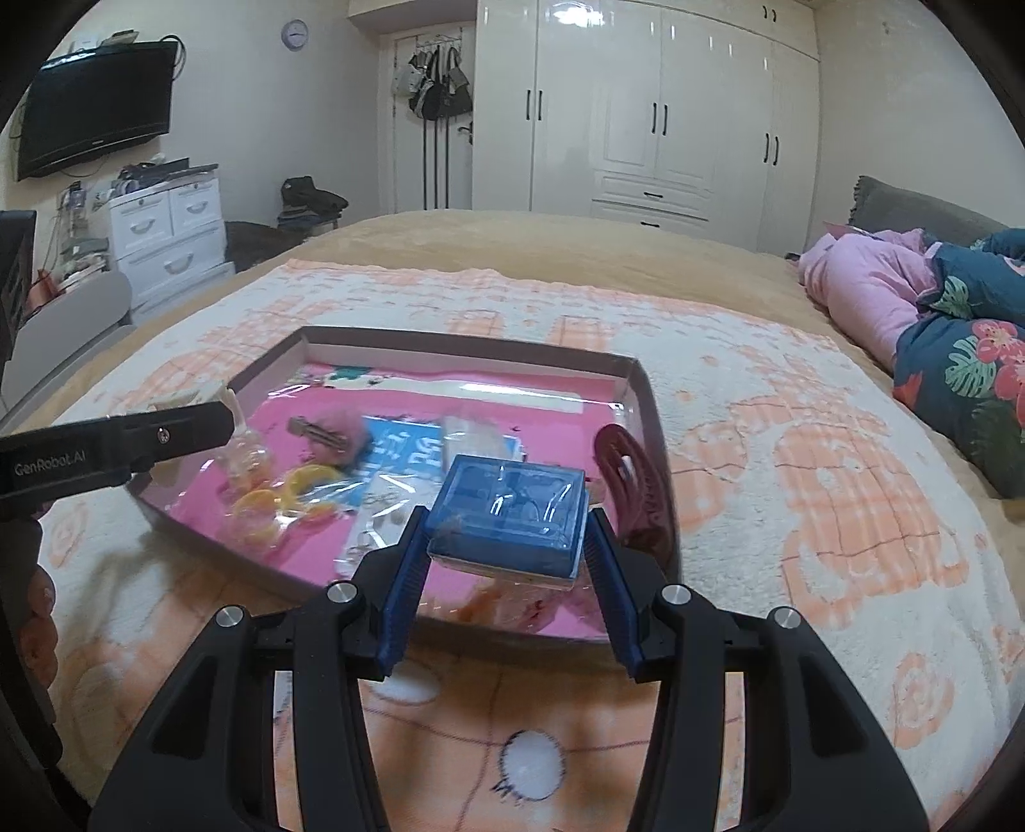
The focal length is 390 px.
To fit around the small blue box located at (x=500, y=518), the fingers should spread 4 centimeters.
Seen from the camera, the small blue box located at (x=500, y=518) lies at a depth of 10 centimeters.
